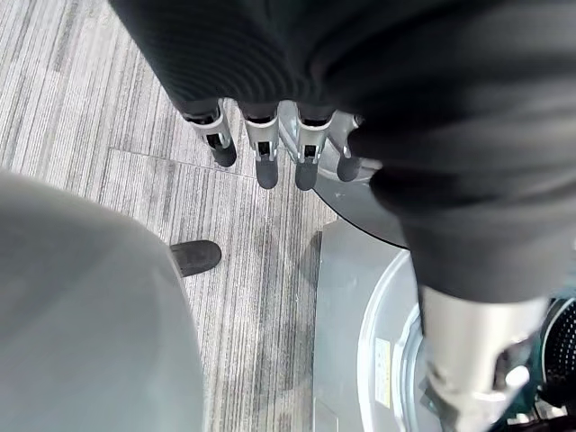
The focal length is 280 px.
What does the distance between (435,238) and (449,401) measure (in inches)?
2.34

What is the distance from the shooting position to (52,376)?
0.166 m

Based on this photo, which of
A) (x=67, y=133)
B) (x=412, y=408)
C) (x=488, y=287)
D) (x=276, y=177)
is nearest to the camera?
(x=488, y=287)

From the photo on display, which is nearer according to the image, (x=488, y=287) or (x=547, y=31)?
(x=547, y=31)

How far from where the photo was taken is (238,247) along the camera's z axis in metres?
0.568

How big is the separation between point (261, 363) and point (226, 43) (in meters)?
0.579

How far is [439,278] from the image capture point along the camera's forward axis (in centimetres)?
6.8

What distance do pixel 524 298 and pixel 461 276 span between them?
14 millimetres

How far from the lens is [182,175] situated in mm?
547

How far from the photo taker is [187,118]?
12.0 centimetres

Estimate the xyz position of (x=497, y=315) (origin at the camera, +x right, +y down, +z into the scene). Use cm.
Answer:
(4.7, 1.9, 6.5)

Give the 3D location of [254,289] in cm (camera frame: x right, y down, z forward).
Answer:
(-8.1, 11.5, 56.9)

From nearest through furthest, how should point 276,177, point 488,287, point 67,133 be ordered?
point 488,287
point 276,177
point 67,133

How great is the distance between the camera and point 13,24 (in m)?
0.482

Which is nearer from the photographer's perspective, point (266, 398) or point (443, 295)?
point (443, 295)

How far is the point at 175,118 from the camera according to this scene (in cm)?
55.6

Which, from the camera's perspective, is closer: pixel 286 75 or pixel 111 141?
pixel 286 75

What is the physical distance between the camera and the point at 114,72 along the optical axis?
53.1cm

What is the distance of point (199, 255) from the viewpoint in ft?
1.732

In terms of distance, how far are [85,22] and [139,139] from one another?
24.3cm

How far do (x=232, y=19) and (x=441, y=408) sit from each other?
123 mm

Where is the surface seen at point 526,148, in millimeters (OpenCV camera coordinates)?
(39, -14, 47)
